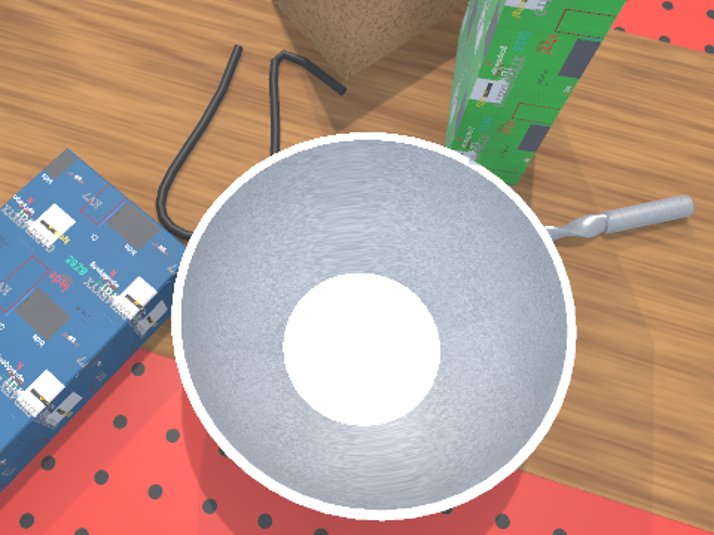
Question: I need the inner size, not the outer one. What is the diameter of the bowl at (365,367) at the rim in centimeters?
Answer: 16 cm

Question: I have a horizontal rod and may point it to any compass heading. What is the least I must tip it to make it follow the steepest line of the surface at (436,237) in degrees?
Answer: 49 deg

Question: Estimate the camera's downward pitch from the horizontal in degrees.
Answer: 69 deg

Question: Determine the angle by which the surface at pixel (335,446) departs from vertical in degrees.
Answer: 50 deg

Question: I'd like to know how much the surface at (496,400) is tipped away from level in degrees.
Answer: 51 deg

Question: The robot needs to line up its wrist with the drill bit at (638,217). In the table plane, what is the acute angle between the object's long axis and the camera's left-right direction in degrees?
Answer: 14 deg

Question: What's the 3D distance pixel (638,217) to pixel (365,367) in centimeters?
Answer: 16 cm

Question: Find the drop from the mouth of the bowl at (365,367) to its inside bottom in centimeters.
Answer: 6 cm

